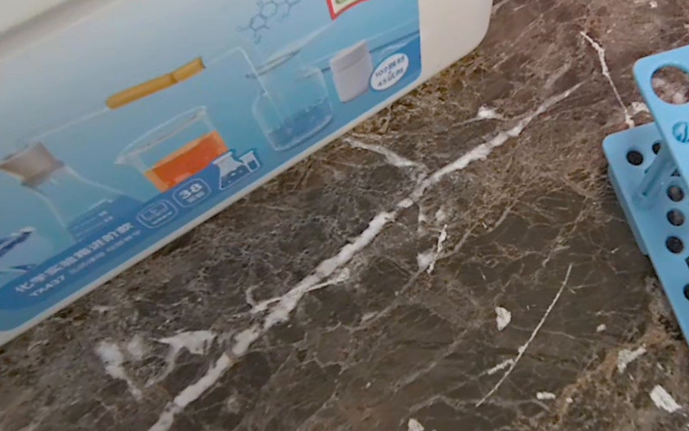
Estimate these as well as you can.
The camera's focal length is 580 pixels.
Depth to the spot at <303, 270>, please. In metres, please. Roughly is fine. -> 0.25 metres
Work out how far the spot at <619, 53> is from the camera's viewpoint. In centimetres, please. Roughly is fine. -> 26 centimetres
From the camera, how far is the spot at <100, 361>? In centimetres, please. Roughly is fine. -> 25 centimetres
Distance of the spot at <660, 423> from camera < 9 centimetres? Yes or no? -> No
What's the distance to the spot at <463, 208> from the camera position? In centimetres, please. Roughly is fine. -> 24 centimetres
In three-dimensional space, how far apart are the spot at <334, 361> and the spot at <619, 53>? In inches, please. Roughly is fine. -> 7 inches
